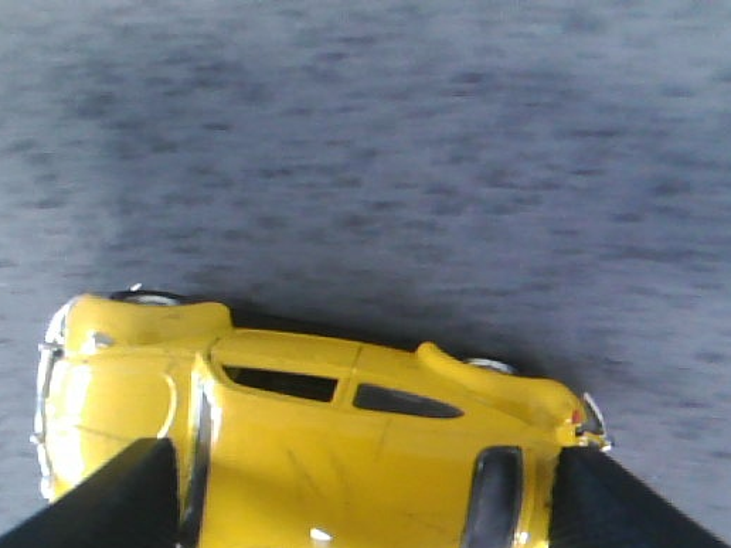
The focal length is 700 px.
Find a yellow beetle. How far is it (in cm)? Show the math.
Location: (359, 475)
Endpoints: (36, 409), (549, 506)
Span in pixels = sqrt((549 - 36)^2 + (506 - 409)^2) = 522 px
Physical span ≈ 9.0 cm
Depth = focal length * physical span / span in pixels = 700 * 9.0 / 522 = 12.1 cm
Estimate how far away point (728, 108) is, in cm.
12.9
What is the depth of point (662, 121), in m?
0.131
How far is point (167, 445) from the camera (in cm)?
10.9
